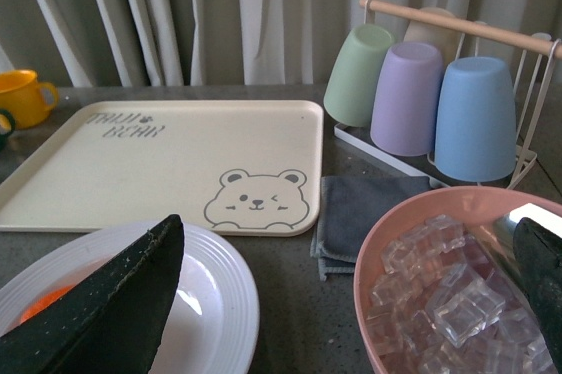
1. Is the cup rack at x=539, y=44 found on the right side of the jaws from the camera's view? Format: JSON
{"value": true}
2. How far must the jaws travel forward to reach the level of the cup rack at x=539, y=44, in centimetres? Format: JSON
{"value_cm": 28.6}
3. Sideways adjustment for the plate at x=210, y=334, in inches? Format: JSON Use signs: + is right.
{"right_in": -3.5}
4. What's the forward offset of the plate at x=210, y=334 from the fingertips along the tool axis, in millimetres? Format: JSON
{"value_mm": 112}
